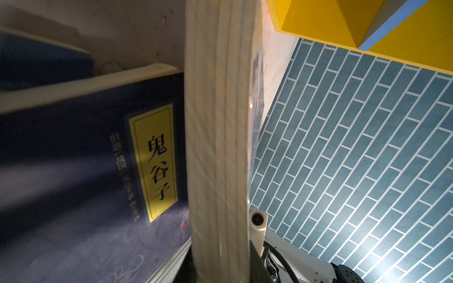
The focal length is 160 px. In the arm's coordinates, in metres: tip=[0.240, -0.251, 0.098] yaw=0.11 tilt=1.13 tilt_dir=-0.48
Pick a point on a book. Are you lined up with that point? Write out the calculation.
Book: pixel (95, 222)
Going straight down, the gripper lands at: (141, 194)
Error right in the picture ≈ -0.025 m
Error up in the picture ≈ 0.015 m (measured parallel to the ground, though from here the point appears below the landing spot)
Picture right, in the arm's axes = (cos(yaw), sin(yaw)) = (cos(0.11), sin(0.11)) = (0.994, 0.110)
Picture up, in the arm's axes = (-sin(yaw), cos(yaw)) = (-0.110, 0.994)
Move = error right × picture right + error up × picture up = -0.025 × (0.994, 0.110) + 0.015 × (-0.110, 0.994) = (-0.026, 0.012) m
New position = tip + move = (0.240, -0.251) + (-0.026, 0.012) = (0.214, -0.239) m
Distance to move = √((-0.026)² + 0.012²) = 0.029 m
Lined up (within 0.02 m)? 0.029 ≥ 0.02, so no
